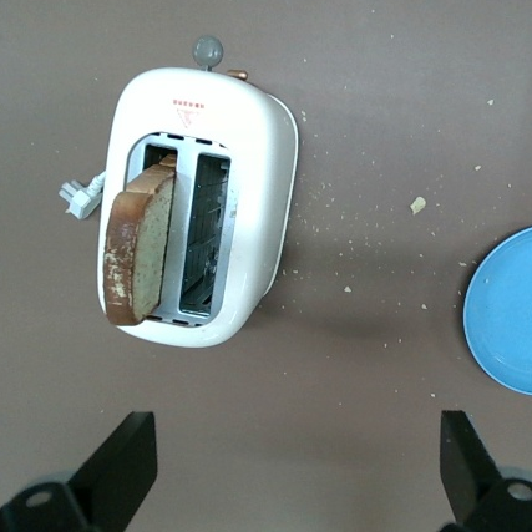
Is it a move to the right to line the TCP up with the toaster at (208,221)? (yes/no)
no
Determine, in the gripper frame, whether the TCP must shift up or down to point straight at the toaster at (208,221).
up
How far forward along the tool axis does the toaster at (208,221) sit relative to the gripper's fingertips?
266 millimeters
